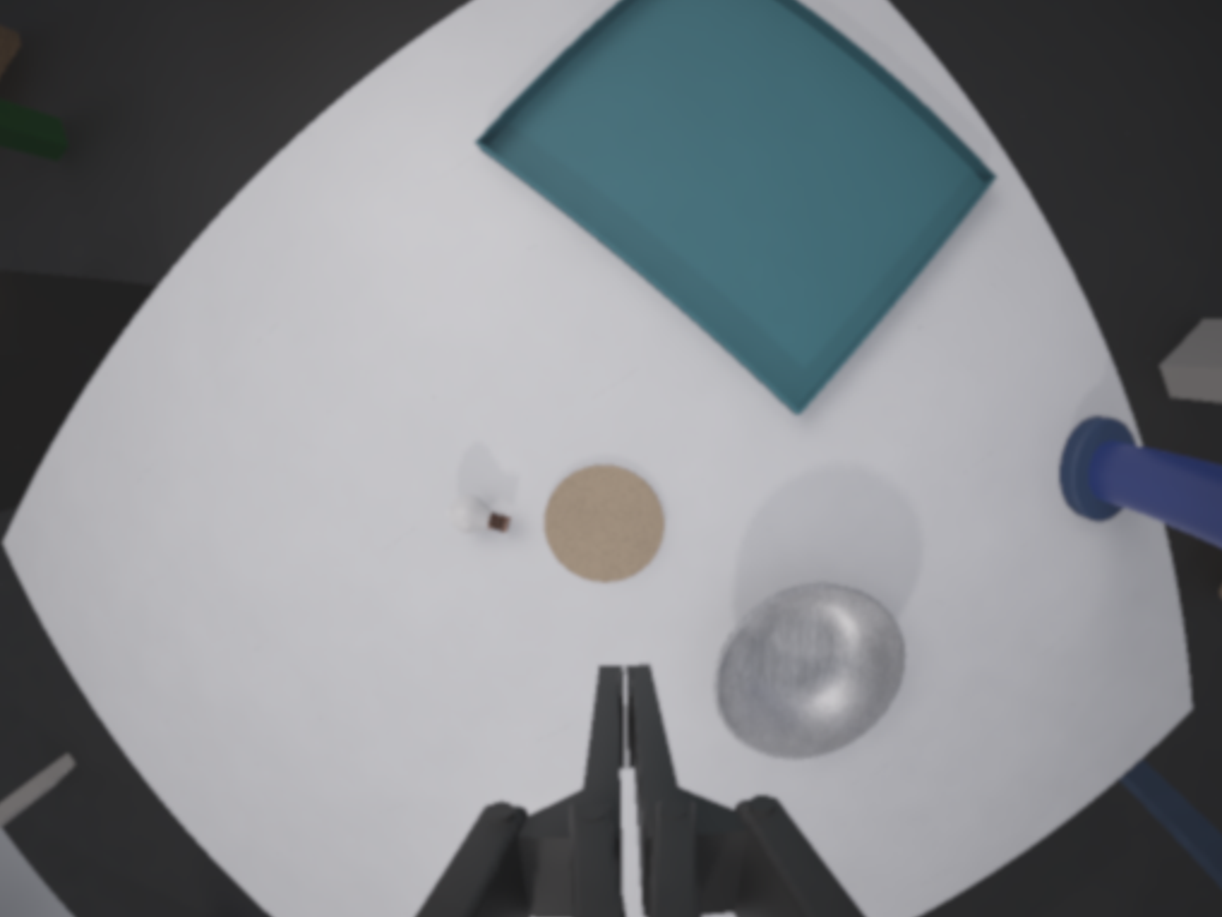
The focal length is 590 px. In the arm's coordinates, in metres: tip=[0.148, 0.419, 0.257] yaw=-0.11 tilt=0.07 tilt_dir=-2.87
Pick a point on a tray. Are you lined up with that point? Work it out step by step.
Tray: pixel (743, 164)
Spot straight below the gripper: (641, 494)
Gap right in the image: about 0.079 m
Gap up in the image: about 0.239 m
Image right, in the arm's axes = (cos(yaw), sin(yaw)) = (cos(-0.11), sin(-0.11)) = (0.994, -0.110)
Image up, in the arm's axes = (-sin(yaw), cos(yaw)) = (0.110, 0.994)
Move = gap right * image right + gap up * image up = 0.079 * (0.994, -0.110) + 0.239 * (0.110, 0.994) = (0.105, 0.229) m
Goal = tip + move = (0.148, 0.419) + (0.105, 0.229) = (0.253, 0.648) m
Distance to move = sqrt(0.105^2 + 0.229^2) = 0.252 m
Lined up (within 0.02 m)? 0.252 >= 0.02, so no
